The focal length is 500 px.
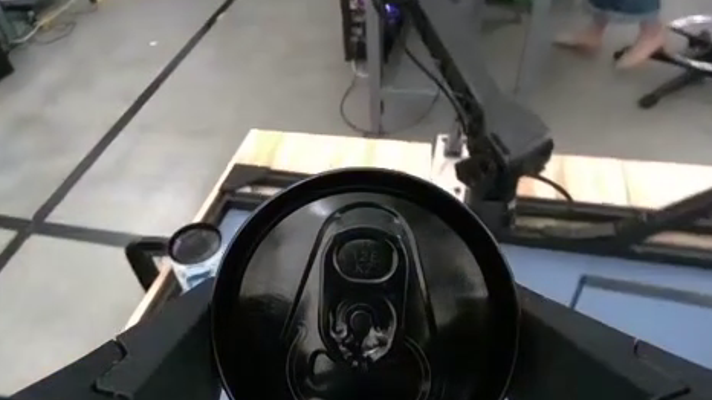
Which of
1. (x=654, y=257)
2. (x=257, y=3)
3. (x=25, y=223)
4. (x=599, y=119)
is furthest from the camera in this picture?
(x=257, y=3)

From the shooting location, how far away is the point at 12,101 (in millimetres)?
2661

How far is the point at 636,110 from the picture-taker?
7.230ft

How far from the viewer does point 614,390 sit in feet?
0.223

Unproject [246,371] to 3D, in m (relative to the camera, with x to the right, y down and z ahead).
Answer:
(-0.020, 0.032, 0.089)

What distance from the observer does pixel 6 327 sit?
1551 mm

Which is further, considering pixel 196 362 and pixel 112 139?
pixel 112 139

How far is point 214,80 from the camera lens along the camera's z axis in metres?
2.672

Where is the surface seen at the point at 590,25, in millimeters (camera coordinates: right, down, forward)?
(1212, -911, 2704)

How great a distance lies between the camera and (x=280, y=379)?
9.0 centimetres

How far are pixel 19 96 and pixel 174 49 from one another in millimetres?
935

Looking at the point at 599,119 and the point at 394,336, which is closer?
the point at 394,336

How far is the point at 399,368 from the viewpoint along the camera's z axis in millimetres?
90

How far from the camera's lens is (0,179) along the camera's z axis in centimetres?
214.3

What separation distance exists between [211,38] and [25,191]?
1.495 m

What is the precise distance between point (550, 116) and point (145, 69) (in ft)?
7.224

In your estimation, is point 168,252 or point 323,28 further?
point 323,28

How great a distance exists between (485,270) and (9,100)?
3.334m

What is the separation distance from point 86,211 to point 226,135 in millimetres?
704

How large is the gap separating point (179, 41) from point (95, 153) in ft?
3.671

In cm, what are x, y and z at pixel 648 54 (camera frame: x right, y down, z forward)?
(130.5, -65.4, 234.5)

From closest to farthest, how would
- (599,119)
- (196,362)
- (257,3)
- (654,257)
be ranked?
(196,362)
(654,257)
(599,119)
(257,3)

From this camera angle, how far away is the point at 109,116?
2.479 metres
